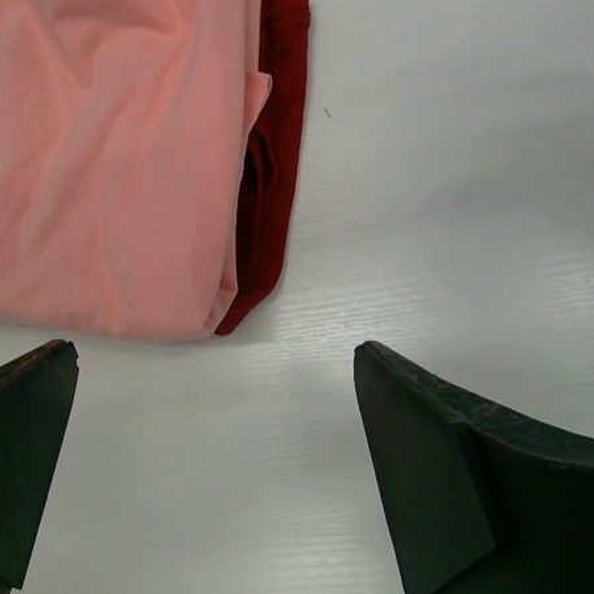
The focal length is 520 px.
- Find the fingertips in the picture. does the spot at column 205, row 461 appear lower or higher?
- lower
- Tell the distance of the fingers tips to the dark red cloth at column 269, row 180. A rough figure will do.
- 16 centimetres
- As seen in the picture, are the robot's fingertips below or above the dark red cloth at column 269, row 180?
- below
